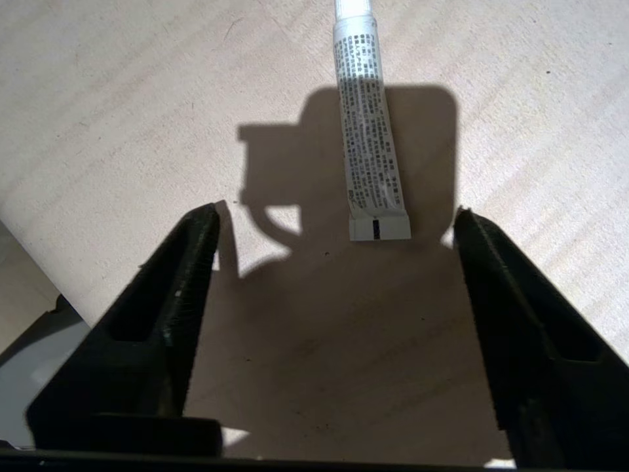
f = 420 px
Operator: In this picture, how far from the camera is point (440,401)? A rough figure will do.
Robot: Approx. 14 cm
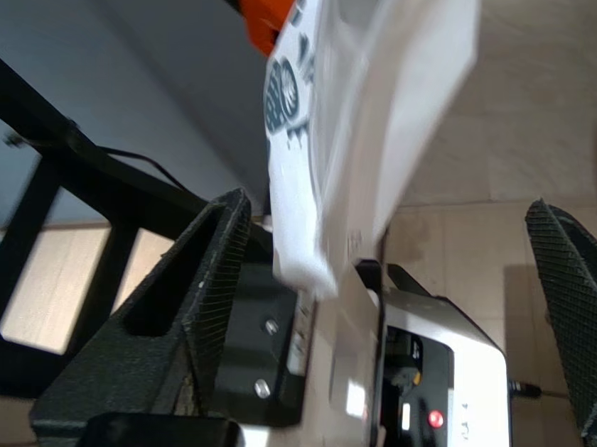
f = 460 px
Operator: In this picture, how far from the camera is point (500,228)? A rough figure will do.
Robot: Approx. 113 cm
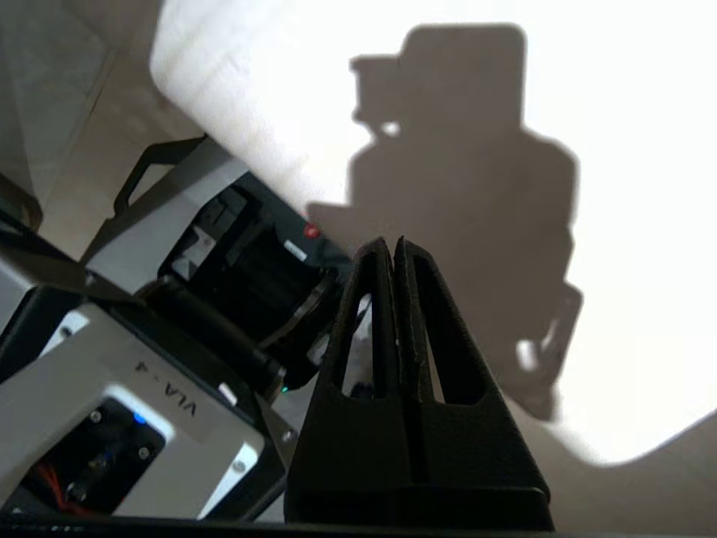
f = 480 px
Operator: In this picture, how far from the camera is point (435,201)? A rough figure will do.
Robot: Approx. 21 cm
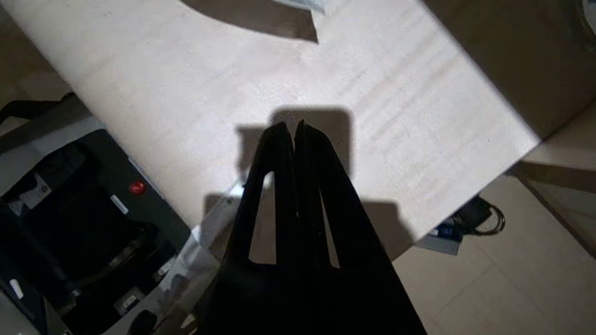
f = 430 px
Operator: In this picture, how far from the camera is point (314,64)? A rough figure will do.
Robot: Approx. 27 cm
